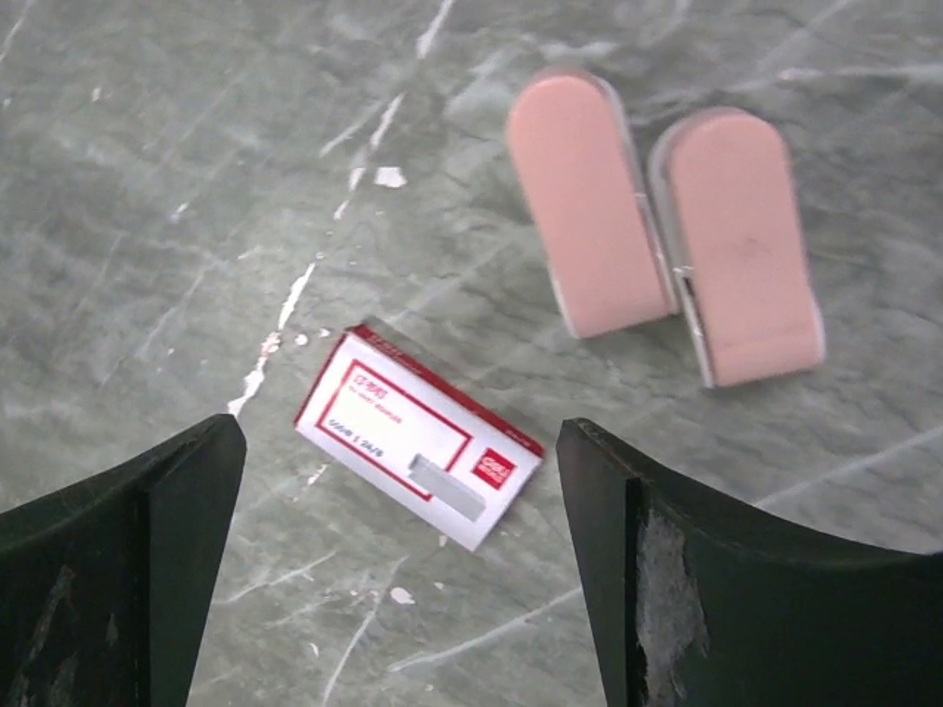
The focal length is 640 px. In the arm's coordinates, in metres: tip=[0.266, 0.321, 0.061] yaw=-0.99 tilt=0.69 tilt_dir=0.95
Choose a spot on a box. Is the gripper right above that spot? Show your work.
Box: at (417, 438)
Where the gripper would land: (453, 373)
Error right in the image ≈ -0.008 m
Error up in the image ≈ -0.018 m
Image right, in the arm's axes = (cos(yaw), sin(yaw)) = (cos(-0.99), sin(-0.99)) = (0.549, -0.836)
Image up, in the arm's axes = (-sin(yaw), cos(yaw)) = (0.836, 0.549)
Move = error right × image right + error up × image up = -0.008 × (0.549, -0.836) + (-0.018) × (0.836, 0.549) = (-0.019, -0.003) m
Target = tip + move = (0.266, 0.321) + (-0.019, -0.003) = (0.247, 0.318) m
Length of the move = √((-0.019)² + (-0.003)²) = 0.019 m
Lined up (within 0.02 m)? 0.019 < 0.02, so yes
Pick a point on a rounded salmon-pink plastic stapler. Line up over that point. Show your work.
Rounded salmon-pink plastic stapler: at (721, 168)
Where the gripper would land: (453, 373)
Error right in the image ≈ 0.065 m
Error up in the image ≈ 0.059 m
Image right, in the arm's axes = (cos(yaw), sin(yaw)) = (cos(-0.99), sin(-0.99)) = (0.549, -0.836)
Image up, in the arm's axes = (-sin(yaw), cos(yaw)) = (0.836, 0.549)
Move = error right × image right + error up × image up = 0.065 × (0.549, -0.836) + 0.059 × (0.836, 0.549) = (0.085, -0.022) m
Target = tip + move = (0.266, 0.321) + (0.085, -0.022) = (0.351, 0.299) m
Length of the move = √(0.085² + (-0.022)²) = 0.088 m
Lined up to begin with (within 0.02 m)? 0.088 ≥ 0.02, so no
